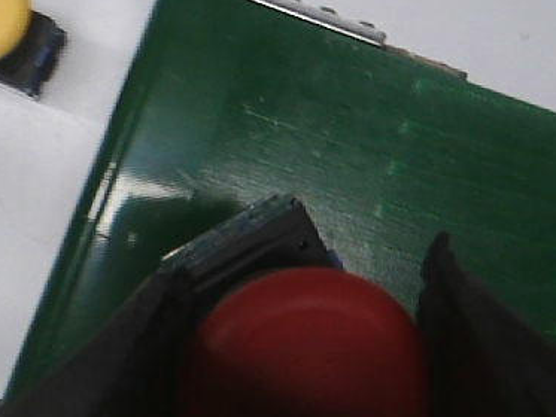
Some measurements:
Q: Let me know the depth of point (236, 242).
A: I'd estimate 0.143 meters.
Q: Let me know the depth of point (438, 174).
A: I'd estimate 0.252 meters.
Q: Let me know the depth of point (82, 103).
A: I'd estimate 0.301 meters.
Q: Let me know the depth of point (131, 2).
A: I'd estimate 0.305 meters.
